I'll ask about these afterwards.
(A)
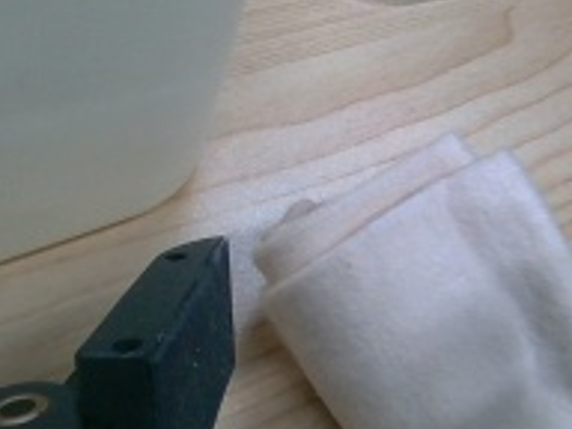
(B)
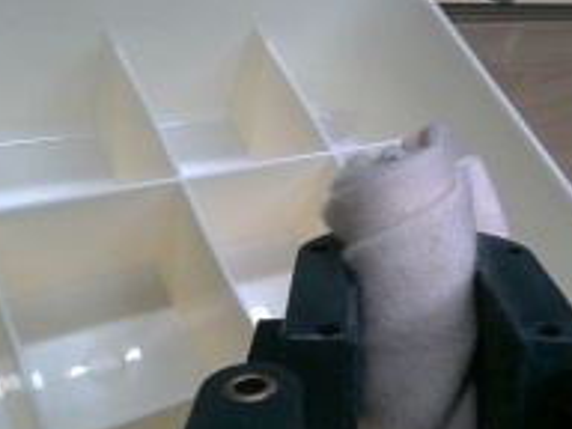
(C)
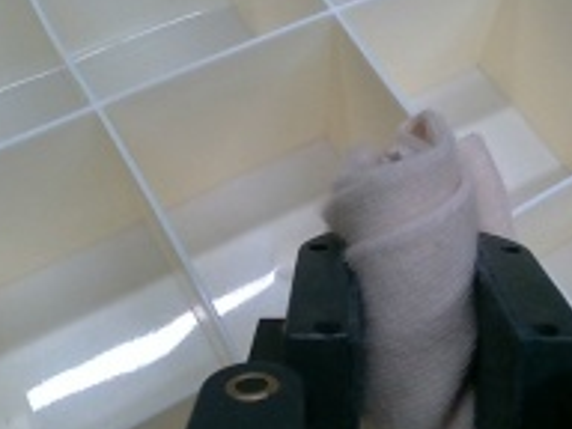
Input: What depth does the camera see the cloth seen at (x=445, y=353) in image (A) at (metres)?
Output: 0.119 meters
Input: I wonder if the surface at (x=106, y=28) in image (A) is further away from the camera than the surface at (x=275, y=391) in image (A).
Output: No
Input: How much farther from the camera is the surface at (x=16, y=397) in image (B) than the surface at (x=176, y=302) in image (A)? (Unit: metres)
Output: 0.097 meters
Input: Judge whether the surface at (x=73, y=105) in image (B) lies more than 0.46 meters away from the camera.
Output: No
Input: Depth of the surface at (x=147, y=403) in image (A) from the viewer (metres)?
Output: 0.070 meters
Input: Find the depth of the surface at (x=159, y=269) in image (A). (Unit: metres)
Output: 0.091 meters
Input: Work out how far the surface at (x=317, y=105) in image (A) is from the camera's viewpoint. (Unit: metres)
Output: 0.176 meters
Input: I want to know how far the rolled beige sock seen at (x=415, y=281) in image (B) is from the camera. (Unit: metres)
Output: 0.086 meters
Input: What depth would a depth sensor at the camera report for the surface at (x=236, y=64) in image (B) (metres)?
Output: 0.267 meters
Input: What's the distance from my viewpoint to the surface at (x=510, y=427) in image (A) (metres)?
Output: 0.116 meters
